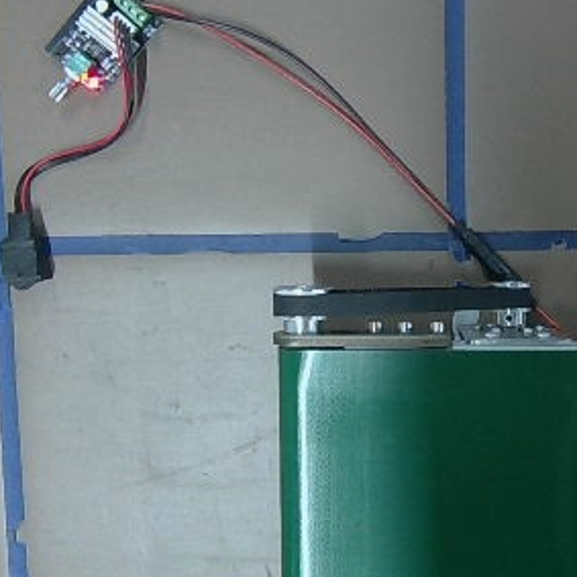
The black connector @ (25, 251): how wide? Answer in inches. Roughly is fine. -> 1
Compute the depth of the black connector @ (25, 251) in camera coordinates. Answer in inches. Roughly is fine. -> 19
